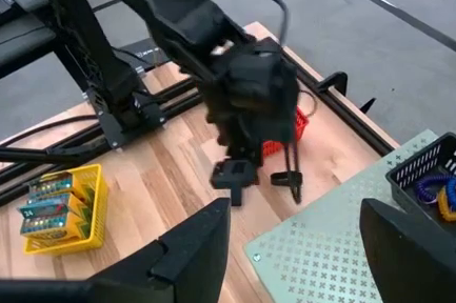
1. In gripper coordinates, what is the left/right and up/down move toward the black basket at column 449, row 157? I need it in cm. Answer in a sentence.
Move the gripper 22.9cm to the right and 10.4cm down.
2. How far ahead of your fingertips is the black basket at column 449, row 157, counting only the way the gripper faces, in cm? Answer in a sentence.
The black basket at column 449, row 157 is 31.7cm ahead.
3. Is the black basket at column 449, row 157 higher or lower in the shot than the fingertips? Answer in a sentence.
The black basket at column 449, row 157 is higher in the shot.
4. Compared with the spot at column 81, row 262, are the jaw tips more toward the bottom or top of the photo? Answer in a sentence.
The jaw tips are closer to the top edge than the spot at column 81, row 262.
